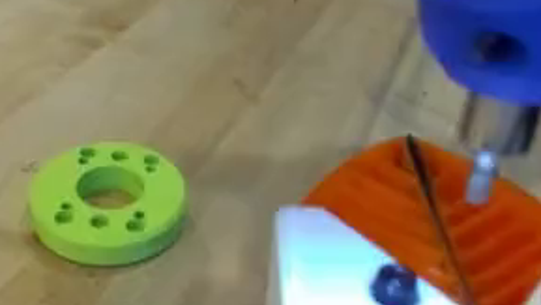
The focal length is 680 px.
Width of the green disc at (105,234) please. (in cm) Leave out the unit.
8.3
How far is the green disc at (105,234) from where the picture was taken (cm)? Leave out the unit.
35.8
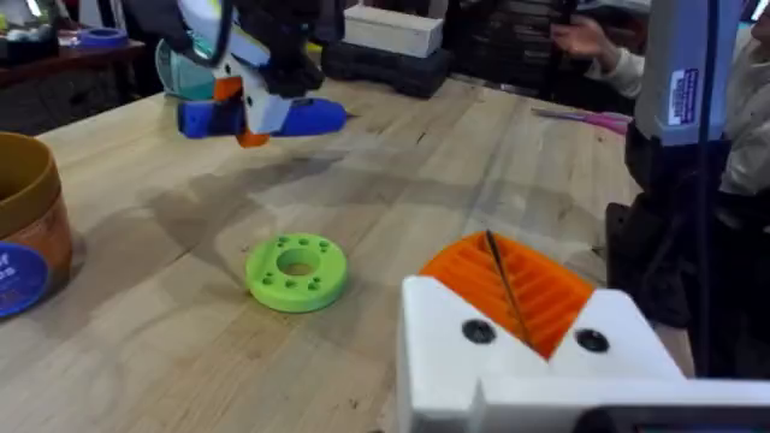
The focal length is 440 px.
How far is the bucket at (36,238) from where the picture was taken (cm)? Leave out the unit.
31.9
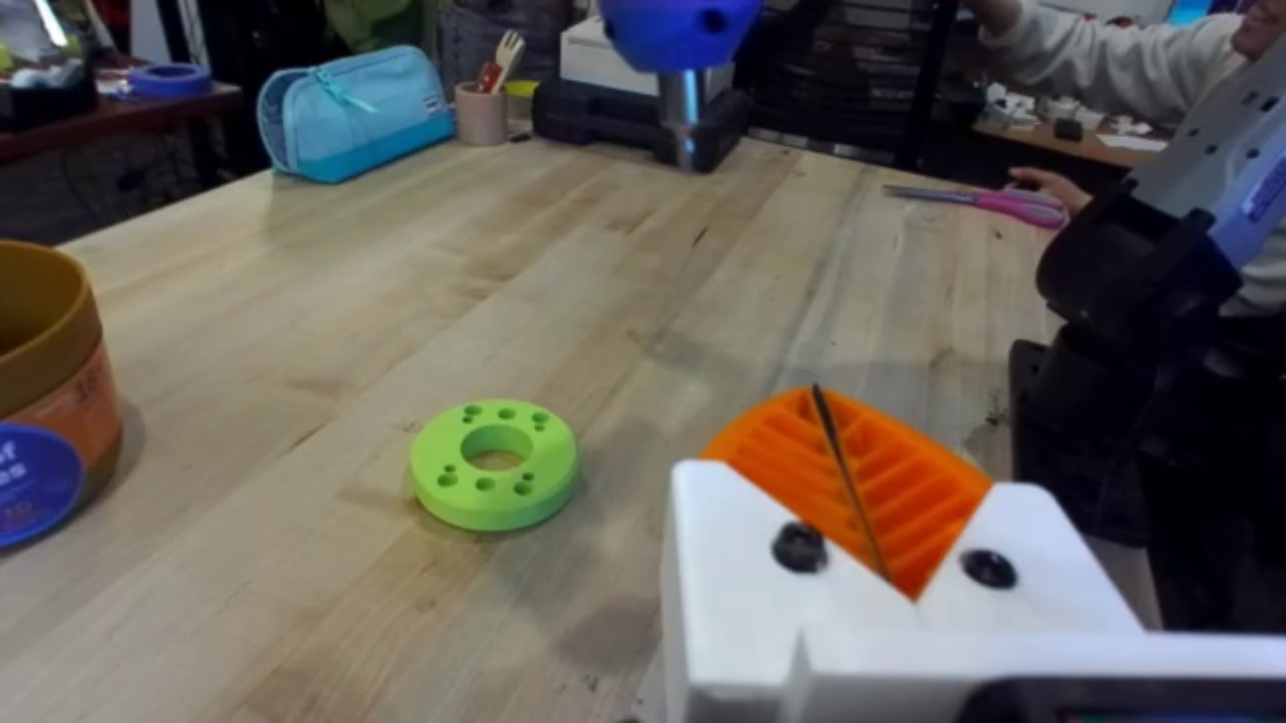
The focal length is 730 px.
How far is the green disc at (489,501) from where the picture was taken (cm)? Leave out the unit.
35.7
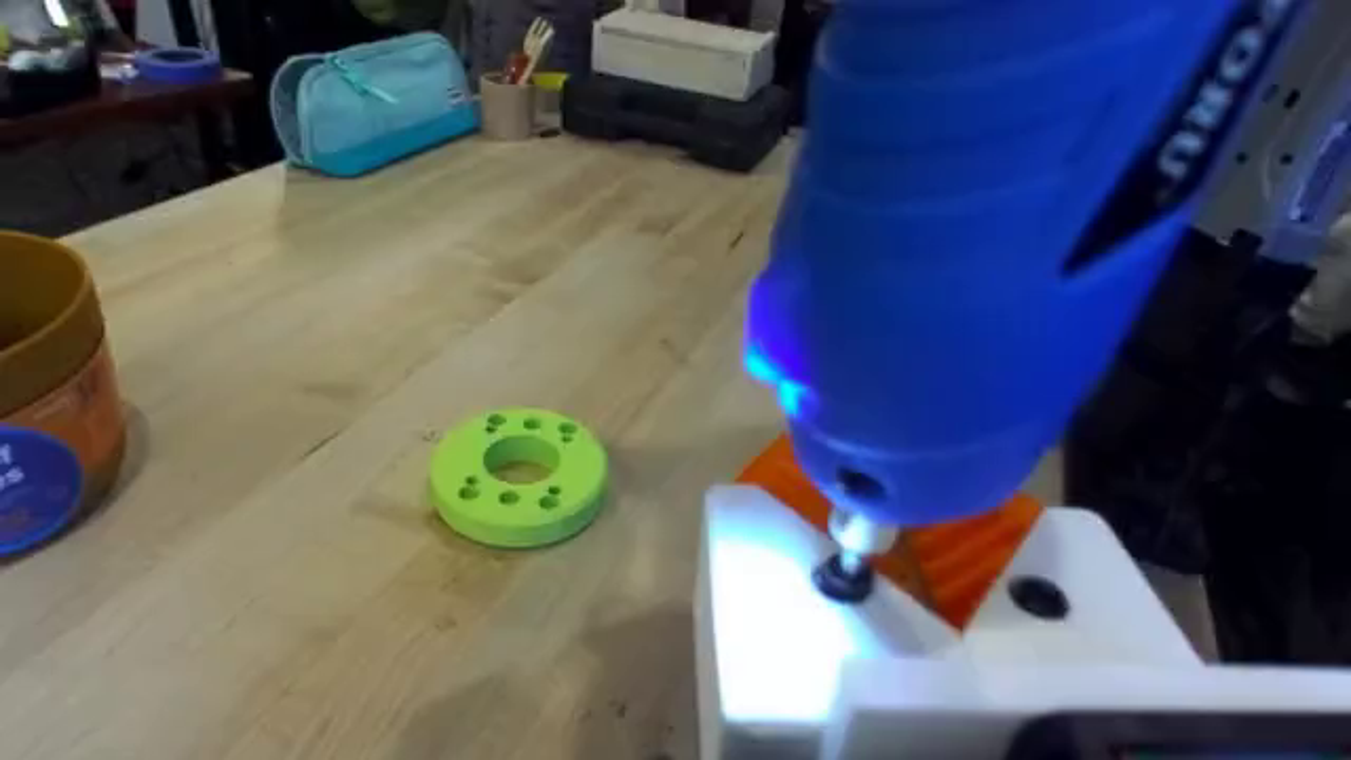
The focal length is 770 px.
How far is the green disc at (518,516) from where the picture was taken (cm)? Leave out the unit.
35.7
